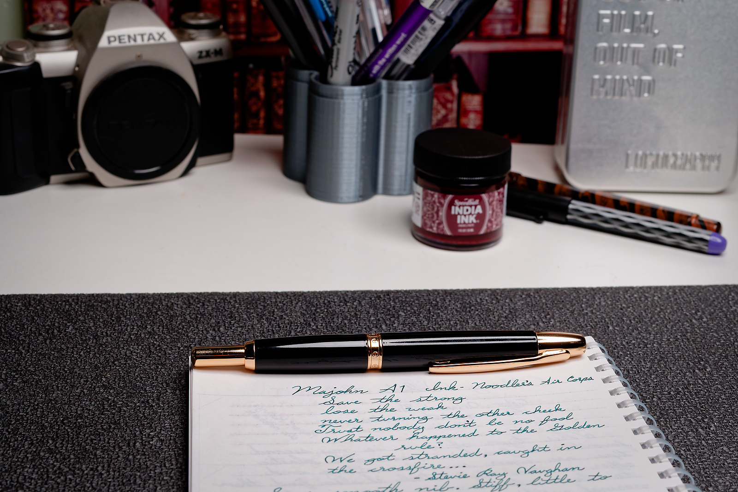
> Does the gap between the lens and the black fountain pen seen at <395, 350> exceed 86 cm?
no
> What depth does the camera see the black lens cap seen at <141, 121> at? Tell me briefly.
58.1 cm, roughly.
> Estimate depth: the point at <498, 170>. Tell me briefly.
I'd estimate 53.0 cm.
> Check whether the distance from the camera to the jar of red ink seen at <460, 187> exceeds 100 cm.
no
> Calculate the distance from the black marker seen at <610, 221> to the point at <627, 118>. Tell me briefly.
roughly 6.0 cm
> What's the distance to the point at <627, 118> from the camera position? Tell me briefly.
Maybe 58.5 cm.
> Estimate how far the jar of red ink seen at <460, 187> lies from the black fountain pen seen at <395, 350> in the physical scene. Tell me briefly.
Approximately 12.1 cm.
